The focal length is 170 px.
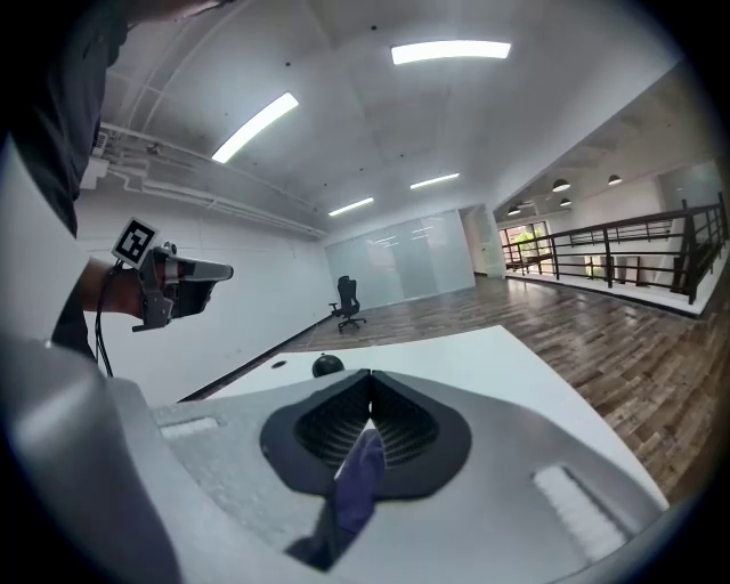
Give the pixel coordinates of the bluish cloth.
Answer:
(358, 480)

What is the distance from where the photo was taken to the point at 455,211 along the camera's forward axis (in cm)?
408.3

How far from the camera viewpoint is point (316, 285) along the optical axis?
458.4cm

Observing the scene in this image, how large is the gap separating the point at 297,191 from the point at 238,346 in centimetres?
351.9

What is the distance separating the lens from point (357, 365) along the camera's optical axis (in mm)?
444

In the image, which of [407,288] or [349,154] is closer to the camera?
[349,154]

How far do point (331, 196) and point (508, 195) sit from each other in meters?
4.270

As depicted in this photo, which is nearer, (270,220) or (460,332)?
(460,332)

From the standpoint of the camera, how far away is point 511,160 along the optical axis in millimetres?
2305

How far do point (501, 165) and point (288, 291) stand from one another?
5.386 m

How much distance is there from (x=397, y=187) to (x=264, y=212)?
3.458 metres

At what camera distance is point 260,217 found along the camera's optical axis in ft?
8.964

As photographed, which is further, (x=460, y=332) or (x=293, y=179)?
(x=293, y=179)

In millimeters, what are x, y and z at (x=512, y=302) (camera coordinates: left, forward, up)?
(-2285, 2304, -234)

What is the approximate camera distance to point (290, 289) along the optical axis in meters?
3.648

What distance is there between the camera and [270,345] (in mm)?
2859

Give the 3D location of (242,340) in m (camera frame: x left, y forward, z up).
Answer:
(2.069, 2.350, -0.844)

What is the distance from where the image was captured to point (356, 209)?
15.422 ft
